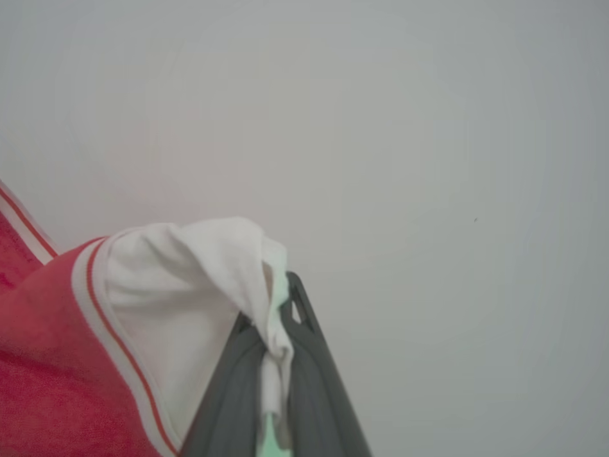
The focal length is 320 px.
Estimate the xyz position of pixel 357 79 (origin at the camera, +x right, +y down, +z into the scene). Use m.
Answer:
(0.036, -0.103, 0.223)

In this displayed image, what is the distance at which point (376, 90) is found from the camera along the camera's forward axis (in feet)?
0.736

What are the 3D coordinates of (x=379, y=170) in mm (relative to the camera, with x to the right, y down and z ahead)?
(52, -41, 230)

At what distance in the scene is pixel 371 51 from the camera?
221 mm

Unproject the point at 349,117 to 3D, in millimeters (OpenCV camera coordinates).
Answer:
(31, -77, 225)

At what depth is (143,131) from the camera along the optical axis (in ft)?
0.720

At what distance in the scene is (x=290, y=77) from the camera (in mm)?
221

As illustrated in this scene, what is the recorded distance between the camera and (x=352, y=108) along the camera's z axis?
225 millimetres

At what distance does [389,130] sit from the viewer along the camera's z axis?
0.747ft

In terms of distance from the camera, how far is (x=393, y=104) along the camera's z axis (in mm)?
226

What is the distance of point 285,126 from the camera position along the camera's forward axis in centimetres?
22.3

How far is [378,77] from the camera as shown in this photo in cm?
22.3
